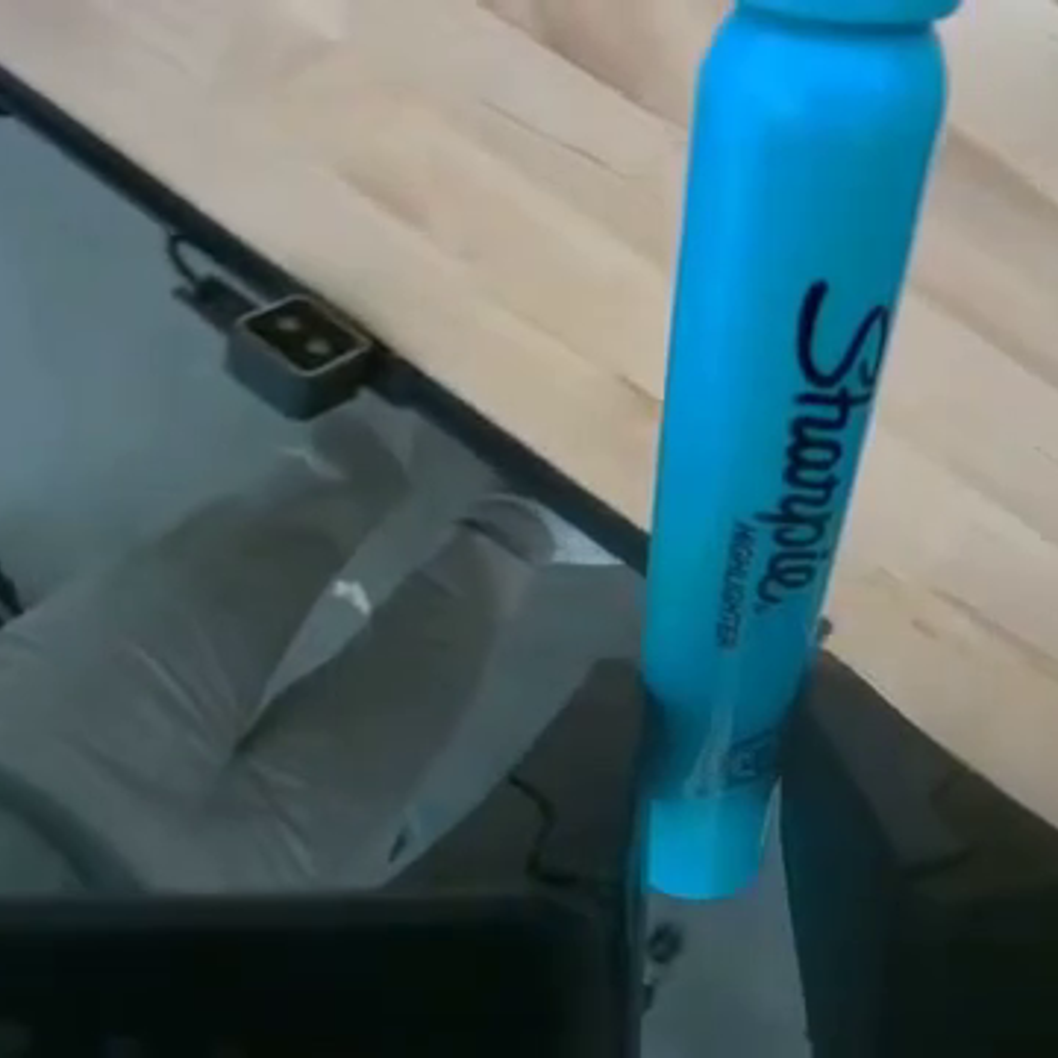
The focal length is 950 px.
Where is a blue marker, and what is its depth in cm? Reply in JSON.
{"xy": [824, 72], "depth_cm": 6.0}
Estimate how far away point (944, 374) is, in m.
0.339
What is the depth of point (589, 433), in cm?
41.2
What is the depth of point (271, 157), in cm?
42.1
